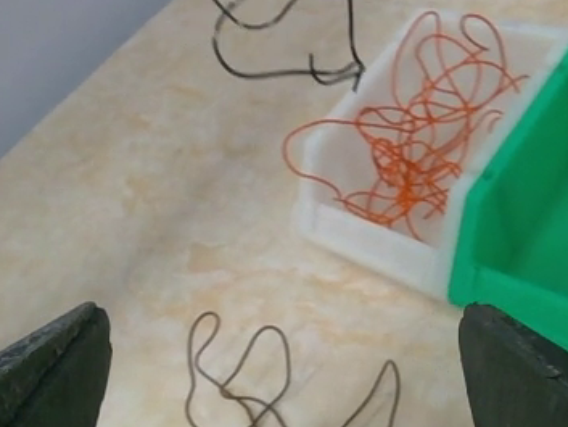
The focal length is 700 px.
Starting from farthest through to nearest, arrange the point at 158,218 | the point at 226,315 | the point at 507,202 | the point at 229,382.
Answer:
the point at 158,218 > the point at 226,315 > the point at 229,382 > the point at 507,202

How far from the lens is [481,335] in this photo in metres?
0.132

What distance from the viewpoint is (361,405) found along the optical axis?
41.1 cm

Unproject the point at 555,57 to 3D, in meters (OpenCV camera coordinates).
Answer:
(0.166, -0.095, 0.417)

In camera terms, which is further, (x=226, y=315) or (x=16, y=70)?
(x=16, y=70)

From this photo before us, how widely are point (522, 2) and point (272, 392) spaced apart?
387mm

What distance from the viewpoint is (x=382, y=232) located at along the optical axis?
1.408ft

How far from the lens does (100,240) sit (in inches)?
23.54

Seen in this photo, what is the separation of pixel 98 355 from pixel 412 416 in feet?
0.953

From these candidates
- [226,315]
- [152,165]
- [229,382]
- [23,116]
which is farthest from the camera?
[23,116]

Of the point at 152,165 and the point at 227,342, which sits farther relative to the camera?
the point at 152,165

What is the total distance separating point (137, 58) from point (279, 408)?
0.467m

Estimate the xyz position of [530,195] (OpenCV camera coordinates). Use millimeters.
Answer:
(148, -11, 413)

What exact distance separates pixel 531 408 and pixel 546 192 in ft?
1.152

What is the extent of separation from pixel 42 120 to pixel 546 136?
1.940 feet

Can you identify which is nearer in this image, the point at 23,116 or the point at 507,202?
the point at 507,202

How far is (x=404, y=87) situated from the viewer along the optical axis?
0.485 meters

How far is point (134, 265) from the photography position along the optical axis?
562 mm

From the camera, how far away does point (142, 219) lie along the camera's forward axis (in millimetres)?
593

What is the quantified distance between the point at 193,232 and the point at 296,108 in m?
0.143

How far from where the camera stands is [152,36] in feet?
2.578

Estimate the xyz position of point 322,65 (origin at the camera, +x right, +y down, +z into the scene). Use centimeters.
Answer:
(3.6, -13.4, 63.4)

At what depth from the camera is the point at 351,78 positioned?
60.5 centimetres
